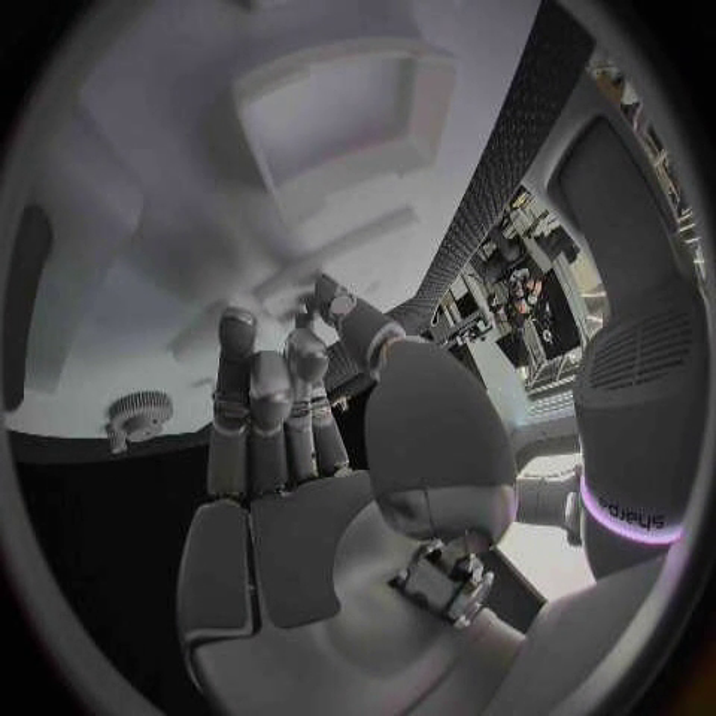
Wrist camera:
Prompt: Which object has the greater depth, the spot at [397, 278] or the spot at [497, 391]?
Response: The spot at [497, 391].

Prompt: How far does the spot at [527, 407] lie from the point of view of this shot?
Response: 121 in.

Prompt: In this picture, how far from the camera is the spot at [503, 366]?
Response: 124 in.

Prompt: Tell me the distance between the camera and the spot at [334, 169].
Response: 3 in.

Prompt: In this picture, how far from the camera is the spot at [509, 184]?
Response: 5 in.

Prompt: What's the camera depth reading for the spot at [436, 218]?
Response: 5 in.

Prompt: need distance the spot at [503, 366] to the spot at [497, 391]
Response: 16 in.

